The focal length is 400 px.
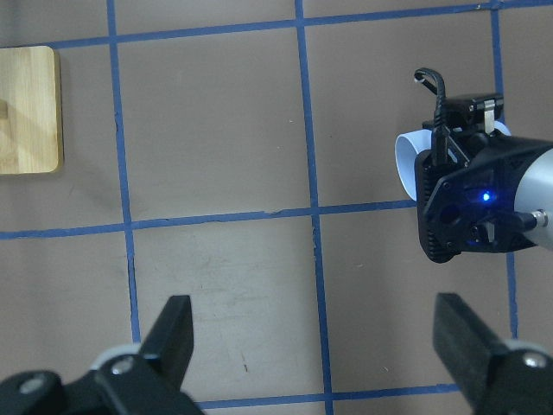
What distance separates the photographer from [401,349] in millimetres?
508

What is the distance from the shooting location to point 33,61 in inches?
19.79

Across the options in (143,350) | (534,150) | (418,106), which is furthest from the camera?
(418,106)

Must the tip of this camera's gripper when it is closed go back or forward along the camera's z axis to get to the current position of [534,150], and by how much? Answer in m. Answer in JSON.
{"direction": "forward", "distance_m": 0.105}

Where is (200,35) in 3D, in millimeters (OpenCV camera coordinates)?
(-104, -215, 506)

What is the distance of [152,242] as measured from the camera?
0.512 m

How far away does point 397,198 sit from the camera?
0.505 meters

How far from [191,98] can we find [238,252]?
204mm

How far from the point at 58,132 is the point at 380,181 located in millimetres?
408

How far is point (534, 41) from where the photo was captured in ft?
1.634

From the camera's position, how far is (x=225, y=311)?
51.2cm

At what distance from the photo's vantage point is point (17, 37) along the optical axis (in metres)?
0.510

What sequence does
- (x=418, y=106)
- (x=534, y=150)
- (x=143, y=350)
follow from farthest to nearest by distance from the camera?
(x=418, y=106)
(x=534, y=150)
(x=143, y=350)

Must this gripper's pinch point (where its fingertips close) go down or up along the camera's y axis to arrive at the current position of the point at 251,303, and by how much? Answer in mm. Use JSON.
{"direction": "down", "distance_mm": 84}

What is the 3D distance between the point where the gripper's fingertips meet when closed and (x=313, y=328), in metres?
0.370

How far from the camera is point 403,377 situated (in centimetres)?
50.8

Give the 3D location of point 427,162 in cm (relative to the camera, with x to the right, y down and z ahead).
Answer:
(11.9, -3.6, 33.4)

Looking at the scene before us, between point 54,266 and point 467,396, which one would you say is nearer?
point 467,396

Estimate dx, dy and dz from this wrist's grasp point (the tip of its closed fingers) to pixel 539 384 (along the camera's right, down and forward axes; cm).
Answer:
(4.6, 0.1, -6.9)

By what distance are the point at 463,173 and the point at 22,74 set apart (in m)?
0.522

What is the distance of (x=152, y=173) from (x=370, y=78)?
0.298 m

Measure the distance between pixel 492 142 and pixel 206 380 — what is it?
42.7cm

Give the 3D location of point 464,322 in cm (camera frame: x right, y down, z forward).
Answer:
(5.4, 3.5, 12.0)

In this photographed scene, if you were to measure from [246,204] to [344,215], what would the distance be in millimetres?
123

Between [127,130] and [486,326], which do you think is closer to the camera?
[486,326]

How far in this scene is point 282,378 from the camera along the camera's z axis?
512mm
